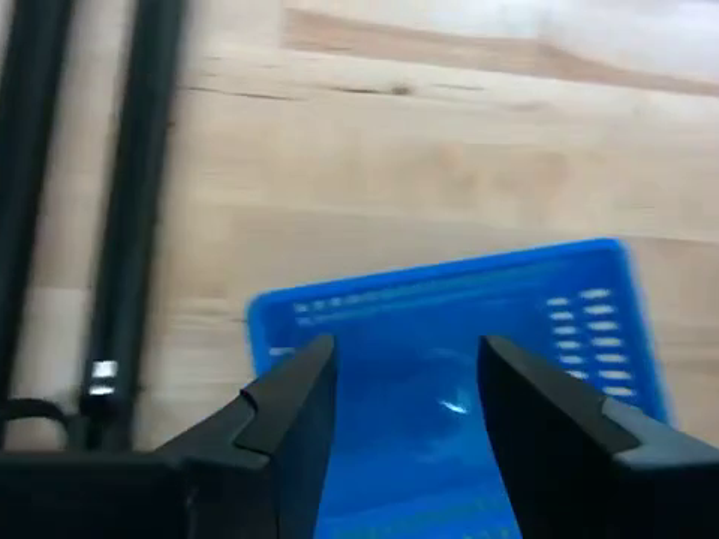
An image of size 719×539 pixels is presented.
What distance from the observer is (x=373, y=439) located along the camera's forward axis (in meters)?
0.227

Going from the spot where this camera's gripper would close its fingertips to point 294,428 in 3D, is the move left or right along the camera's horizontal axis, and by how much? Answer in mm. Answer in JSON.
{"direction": "left", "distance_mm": 21}

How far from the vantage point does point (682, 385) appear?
0.806 ft

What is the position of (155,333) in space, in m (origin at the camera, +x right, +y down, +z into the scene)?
(-0.095, 0.030, 0.227)

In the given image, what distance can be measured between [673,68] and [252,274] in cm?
26.8

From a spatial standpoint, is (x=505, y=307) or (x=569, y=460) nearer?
(x=569, y=460)

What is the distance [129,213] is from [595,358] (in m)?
0.223

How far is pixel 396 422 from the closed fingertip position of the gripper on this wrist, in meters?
0.131

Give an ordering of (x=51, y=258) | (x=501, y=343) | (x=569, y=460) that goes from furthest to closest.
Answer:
(x=51, y=258) > (x=501, y=343) > (x=569, y=460)

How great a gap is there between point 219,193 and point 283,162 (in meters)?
0.036

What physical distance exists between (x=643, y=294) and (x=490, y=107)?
0.129 meters

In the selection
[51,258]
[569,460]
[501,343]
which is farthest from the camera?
[51,258]

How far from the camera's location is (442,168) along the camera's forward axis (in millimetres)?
255

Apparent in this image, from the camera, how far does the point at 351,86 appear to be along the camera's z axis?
0.855 ft

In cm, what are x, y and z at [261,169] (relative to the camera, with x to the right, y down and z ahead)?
(-5.0, -5.1, 24.9)

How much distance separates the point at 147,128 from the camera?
23.6 centimetres

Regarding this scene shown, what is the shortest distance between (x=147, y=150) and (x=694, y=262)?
0.289m

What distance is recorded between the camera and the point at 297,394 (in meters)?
0.074

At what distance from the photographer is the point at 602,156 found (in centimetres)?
26.5

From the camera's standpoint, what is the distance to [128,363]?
0.215m

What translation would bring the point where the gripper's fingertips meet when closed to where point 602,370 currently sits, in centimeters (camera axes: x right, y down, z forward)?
(9.6, 2.5, 10.3)

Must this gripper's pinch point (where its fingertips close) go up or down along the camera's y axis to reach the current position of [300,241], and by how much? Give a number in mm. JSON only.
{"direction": "up", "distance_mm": 34}

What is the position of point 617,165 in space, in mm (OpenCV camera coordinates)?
(143, -58, 265)

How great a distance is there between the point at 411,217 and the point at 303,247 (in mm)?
57

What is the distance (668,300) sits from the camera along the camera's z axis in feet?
0.829

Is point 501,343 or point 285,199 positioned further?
point 285,199
